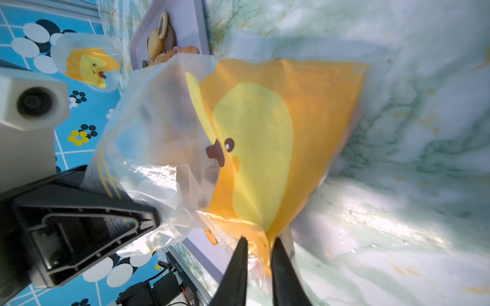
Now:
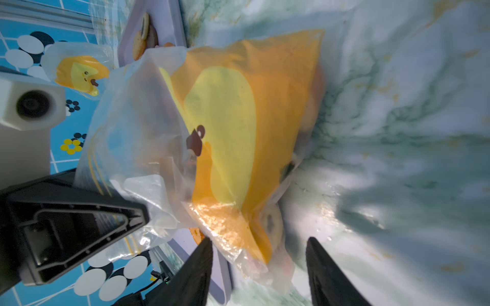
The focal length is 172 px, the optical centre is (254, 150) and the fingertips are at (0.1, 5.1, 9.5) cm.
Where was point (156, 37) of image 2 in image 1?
[174, 38]
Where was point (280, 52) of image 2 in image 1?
[322, 80]
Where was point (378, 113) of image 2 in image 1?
[416, 142]
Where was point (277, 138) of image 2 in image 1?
[313, 162]
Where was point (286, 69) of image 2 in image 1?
[327, 98]
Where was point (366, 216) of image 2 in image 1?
[394, 234]
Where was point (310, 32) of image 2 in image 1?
[355, 65]
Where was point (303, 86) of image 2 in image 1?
[343, 116]
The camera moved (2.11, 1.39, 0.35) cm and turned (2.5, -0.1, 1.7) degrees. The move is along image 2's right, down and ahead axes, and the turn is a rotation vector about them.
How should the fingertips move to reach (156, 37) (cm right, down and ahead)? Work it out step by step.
Match in image 1: (174, 38)
Lens distortion: small, but non-square pixels can throw off triangulation
Depth ≈ 21.2 cm
Right of the camera ≈ -12.3 cm
Down from the camera ≈ -13.0 cm
Offset = (right, down, depth) − fingertips = (-12.3, -13.0, 21.2) − (0.1, 5.1, 9.5) = (-12.4, -18.1, 11.7) cm
Between the fingers? no
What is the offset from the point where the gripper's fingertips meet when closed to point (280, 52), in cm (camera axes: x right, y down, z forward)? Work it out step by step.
Match in image 1: (322, 80)
Lens distortion: small
Corrected for the turn = (322, 80) rotated by (-2.5, 0.1, -1.7) degrees = (319, 87)
Disparity in x = 319 − 280 = 39 px
Pixels from centre = 319 − 254 = 65 px
Depth = (focal length × move right − pixels from centre × move ahead) / disparity = (172 × 2.11 − 65 × 0.35) / 39 = (362.92 − 22.75) / 39 = 340.17 / 39 = 8.7 cm
Right of the camera ≈ 1.3 cm
Down from the camera ≈ -4.6 cm
Offset = (right, down, depth) − fingertips = (1.3, -4.6, 8.7) − (0.1, 5.1, 9.5) = (1.2, -9.7, -0.8) cm
Between the fingers? no
